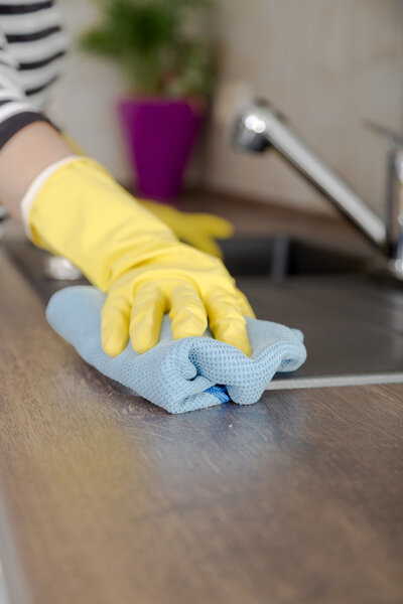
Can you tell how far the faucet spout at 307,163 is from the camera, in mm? That's 1316 mm.
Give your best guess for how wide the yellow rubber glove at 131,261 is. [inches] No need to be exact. Probably around 5 in.
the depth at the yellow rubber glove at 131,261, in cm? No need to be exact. Roughly 97 cm from the viewpoint.
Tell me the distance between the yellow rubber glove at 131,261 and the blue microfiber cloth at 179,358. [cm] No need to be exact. Estimated: 16 cm.
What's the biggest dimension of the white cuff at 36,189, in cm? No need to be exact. 8 cm, roughly.
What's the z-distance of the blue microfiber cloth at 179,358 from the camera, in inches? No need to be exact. Roughly 33 in.
